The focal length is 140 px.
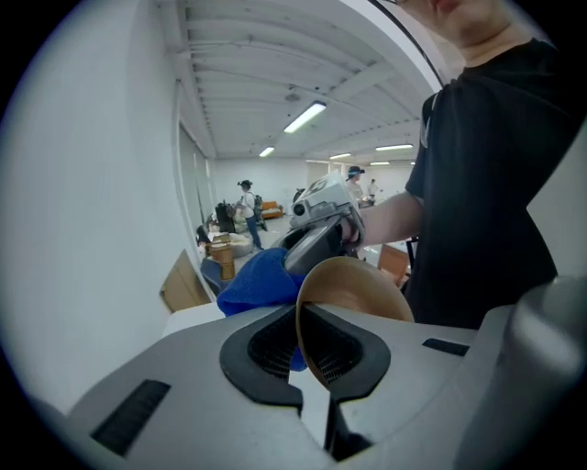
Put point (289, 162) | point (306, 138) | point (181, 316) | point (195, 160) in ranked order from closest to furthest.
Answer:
point (181, 316) < point (195, 160) < point (306, 138) < point (289, 162)

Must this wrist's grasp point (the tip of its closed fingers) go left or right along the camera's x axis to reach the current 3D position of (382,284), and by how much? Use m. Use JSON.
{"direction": "right", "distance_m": 0.084}

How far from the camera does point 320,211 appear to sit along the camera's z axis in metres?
0.177

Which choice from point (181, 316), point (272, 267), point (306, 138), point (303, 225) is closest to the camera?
point (272, 267)

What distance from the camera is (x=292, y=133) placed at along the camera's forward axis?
10.803ft

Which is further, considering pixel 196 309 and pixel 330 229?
pixel 196 309

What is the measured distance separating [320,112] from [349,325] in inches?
127.26

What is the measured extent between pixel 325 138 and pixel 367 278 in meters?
4.677

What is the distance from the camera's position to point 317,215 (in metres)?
0.180

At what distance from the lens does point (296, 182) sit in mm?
5651

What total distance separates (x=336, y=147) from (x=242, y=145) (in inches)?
127.53

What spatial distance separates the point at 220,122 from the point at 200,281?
301.5 cm

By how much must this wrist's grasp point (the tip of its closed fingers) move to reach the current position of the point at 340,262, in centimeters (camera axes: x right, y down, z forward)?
(3.4, -2.6, 1.9)

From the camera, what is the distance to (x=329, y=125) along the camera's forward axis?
109.49 inches

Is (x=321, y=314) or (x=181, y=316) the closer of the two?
(x=321, y=314)

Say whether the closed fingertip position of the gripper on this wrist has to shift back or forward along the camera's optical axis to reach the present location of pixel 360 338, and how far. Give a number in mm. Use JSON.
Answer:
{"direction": "back", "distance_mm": 57}

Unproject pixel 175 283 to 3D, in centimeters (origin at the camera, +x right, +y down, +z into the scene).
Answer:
(-81.8, 33.5, 72.2)

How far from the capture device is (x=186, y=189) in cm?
191.0

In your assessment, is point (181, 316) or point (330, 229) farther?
point (181, 316)

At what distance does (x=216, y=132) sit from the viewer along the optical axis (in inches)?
102.64

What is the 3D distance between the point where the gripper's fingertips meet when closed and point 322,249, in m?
0.045

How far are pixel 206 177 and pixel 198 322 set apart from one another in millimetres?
4444

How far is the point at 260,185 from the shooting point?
198.26 inches

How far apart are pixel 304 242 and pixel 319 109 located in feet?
7.561

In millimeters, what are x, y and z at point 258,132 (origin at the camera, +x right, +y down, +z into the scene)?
(-1023, -2633, 3072)

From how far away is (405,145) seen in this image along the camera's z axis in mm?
2871

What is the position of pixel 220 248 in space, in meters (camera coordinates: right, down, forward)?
(-1.129, 0.220, 1.875)
